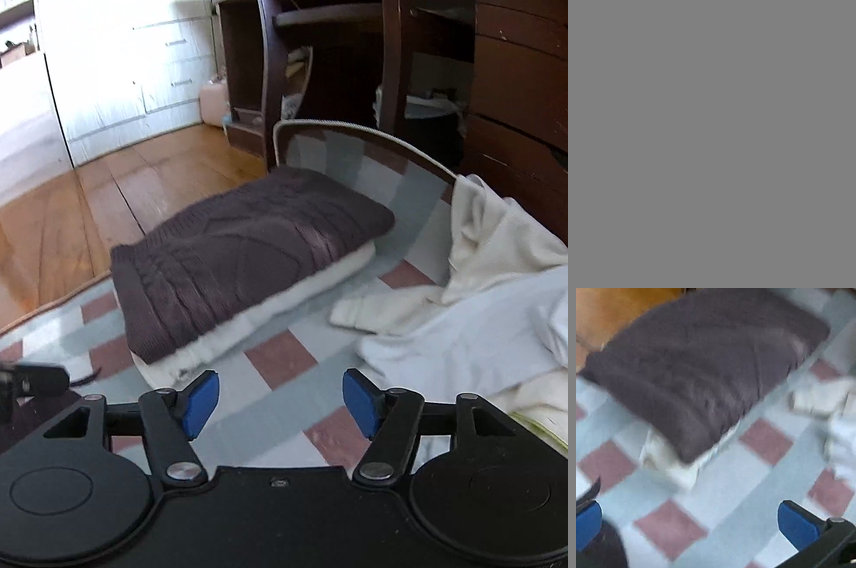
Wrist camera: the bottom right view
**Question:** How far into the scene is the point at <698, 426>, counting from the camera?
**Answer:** Depth: 292 millimeters.

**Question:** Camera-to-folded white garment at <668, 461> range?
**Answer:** About 325 millimeters from the camera.

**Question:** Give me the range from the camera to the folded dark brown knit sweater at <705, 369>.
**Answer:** The folded dark brown knit sweater at <705, 369> sits about 326 millimeters away.

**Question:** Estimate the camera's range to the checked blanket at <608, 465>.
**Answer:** Somewhere near 370 millimeters.

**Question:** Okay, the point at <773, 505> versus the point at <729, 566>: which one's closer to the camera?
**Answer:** The point at <729, 566> is in front.

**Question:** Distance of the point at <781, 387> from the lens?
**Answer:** The depth is 502 millimeters.

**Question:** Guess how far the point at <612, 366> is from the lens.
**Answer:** About 345 millimeters.

